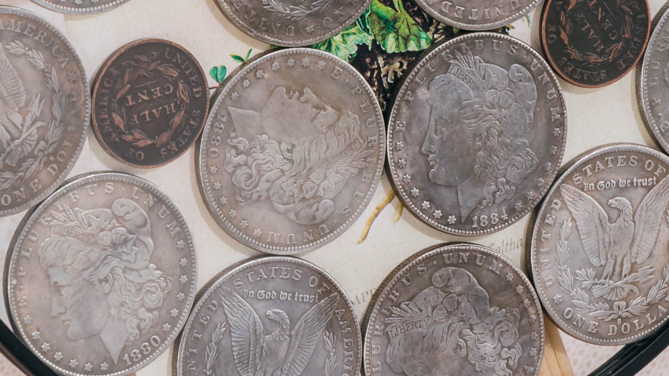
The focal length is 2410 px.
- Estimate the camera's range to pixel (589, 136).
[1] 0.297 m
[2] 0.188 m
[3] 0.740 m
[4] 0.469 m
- 4
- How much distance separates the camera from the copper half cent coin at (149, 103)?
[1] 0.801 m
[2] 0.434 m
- 2
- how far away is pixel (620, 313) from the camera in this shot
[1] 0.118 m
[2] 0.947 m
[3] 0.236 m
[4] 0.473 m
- 4
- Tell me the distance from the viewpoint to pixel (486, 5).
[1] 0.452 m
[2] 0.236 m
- 1
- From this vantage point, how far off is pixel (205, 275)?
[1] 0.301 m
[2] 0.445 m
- 2
